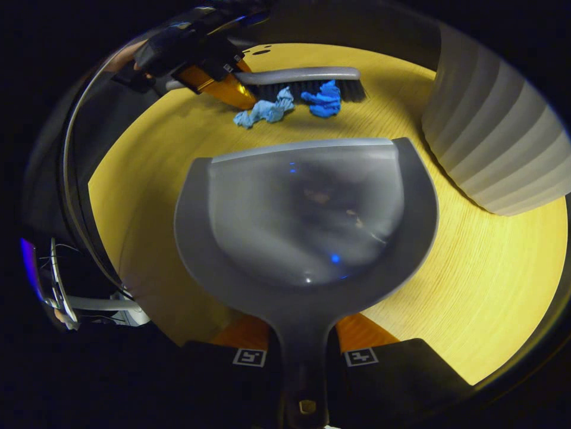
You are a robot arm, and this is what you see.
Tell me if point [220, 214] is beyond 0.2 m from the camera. no
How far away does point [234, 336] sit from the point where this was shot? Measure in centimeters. 8.3 cm
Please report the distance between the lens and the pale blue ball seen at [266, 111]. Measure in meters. 0.179 m
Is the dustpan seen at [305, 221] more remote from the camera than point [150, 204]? no
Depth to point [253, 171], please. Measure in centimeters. 16.3 cm
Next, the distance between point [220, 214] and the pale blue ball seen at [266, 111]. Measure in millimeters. 132 mm
